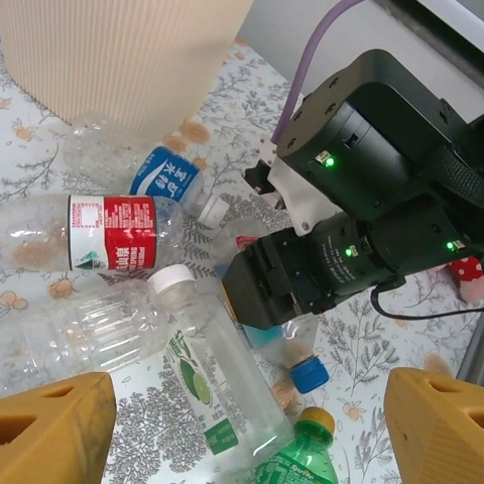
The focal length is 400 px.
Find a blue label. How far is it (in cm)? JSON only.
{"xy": [166, 173], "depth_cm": 36.2}
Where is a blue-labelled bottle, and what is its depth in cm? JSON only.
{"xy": [128, 165], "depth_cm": 36.6}
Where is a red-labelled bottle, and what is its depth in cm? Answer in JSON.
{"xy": [47, 232], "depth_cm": 28.9}
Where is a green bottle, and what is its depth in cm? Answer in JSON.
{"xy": [303, 463], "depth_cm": 27.8}
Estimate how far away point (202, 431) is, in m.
0.304
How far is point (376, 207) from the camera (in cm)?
20.5
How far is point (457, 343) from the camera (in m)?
0.482
